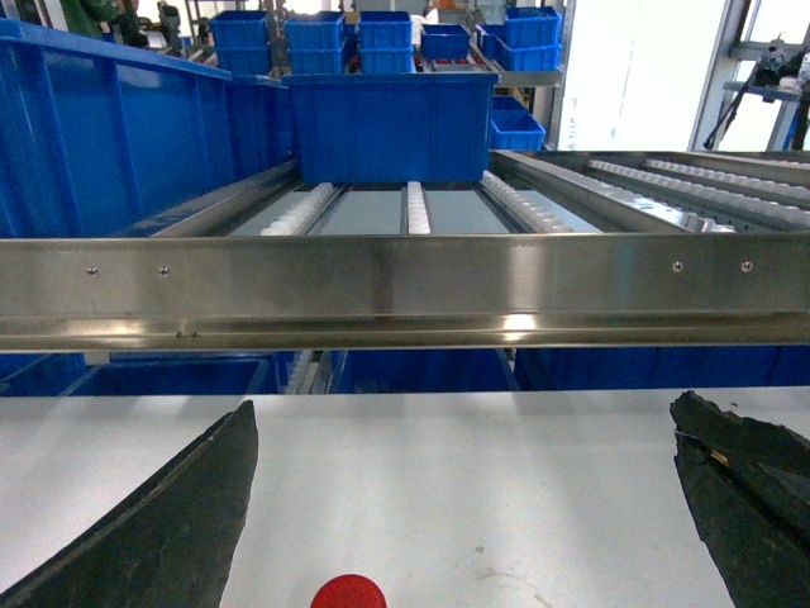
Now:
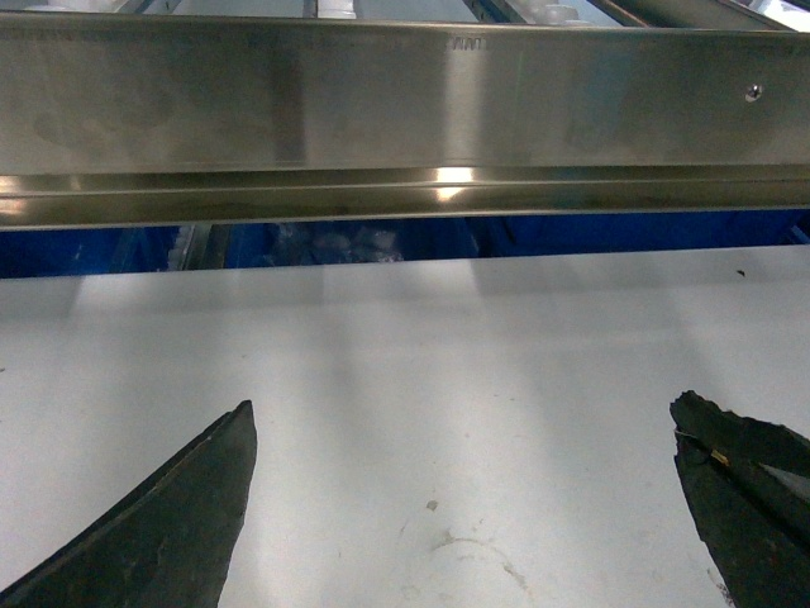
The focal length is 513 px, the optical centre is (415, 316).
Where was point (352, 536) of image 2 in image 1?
[419, 565]
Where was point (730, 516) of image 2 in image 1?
on the gripper
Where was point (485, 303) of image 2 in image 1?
[523, 419]
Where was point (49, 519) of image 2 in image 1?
hidden
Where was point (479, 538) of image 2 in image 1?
[515, 574]
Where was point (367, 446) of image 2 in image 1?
[432, 508]
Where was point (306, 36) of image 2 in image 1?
[404, 242]
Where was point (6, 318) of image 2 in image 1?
[193, 419]
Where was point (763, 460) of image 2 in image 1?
on the gripper
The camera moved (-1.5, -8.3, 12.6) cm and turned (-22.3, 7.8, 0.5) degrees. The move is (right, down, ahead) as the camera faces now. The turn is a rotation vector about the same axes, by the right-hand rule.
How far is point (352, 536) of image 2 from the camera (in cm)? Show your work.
Match in image 1: (419, 565)
Lens distortion: small
Corrected for the turn = (419, 565) rotated by (22.3, -7.8, -0.5) degrees = (352, 349)
Disparity in y = 349 - 536 = -187 px
Pixels from centre = 349 - 316 = 33 px
Depth = (focal length * move down - pixels from centre * move ahead) / disparity = (513 * (-8.3) - 33 * 12.6) / (-187) = (-4257.9 - 415.8) / (-187) = -4673.7 / (-187) = 25.0 cm
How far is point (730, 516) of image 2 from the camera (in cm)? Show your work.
Match in image 1: it moves with the camera, so can't triangulate
Depth by eye ≈ 8.3 cm
